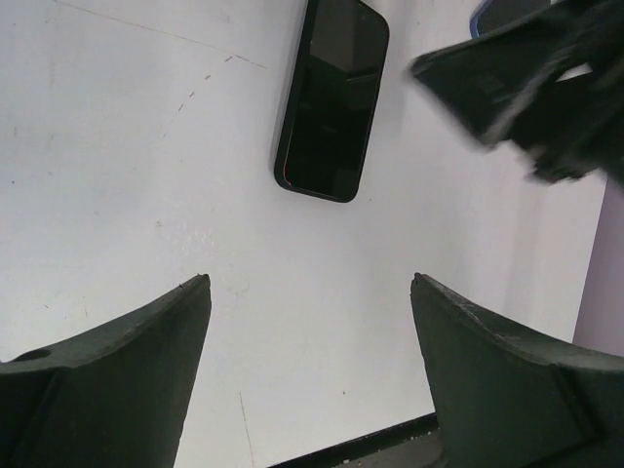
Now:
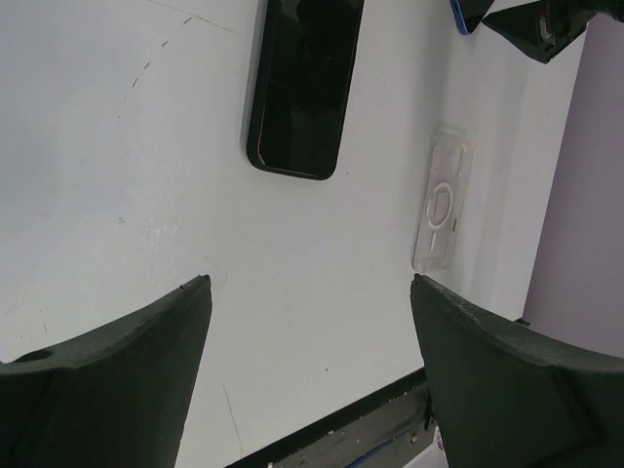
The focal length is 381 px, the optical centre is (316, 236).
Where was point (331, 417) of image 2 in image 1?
[347, 445]
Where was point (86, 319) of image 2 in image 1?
[120, 309]
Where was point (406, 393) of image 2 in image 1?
[429, 433]
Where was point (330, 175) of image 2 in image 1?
[351, 199]
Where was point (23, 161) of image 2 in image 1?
[85, 167]
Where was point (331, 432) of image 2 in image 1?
[346, 461]
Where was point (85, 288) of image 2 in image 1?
[122, 281]
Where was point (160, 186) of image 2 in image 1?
[194, 197]
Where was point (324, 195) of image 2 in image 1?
[346, 219]
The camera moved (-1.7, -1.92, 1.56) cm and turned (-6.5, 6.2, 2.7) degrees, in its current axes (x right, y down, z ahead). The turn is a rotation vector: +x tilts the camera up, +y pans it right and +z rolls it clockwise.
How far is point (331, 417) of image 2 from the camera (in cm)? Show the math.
In image 1: (347, 445)
Lens distortion: small
Without the rotation = (347, 445) rotated by (6.5, -6.2, -2.7) degrees = (313, 391)
Disparity in y = 391 - 417 = -26 px
Pixels from centre = 391 - 236 = 155 px
Depth = (focal length × move down - pixels from centre × move ahead) / disparity = (381 × (-1.92) - 155 × 1.56) / (-26) = (-731.52 - 241.8) / (-26) = -973.32 / (-26) = 37.4 cm
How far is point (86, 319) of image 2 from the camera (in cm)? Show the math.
In image 1: (120, 309)
Lens distortion: small
Without the rotation = (120, 309) rotated by (6.5, -6.2, -2.7) degrees = (71, 279)
Disparity in y = 279 - 319 = -40 px
Pixels from centre = 279 - 236 = 43 px
Depth = (focal length × move down - pixels from centre × move ahead) / disparity = (381 × (-1.92) - 43 × 1.56) / (-40) = (-731.52 - 67.08) / (-40) = -798.6 / (-40) = 20.0 cm
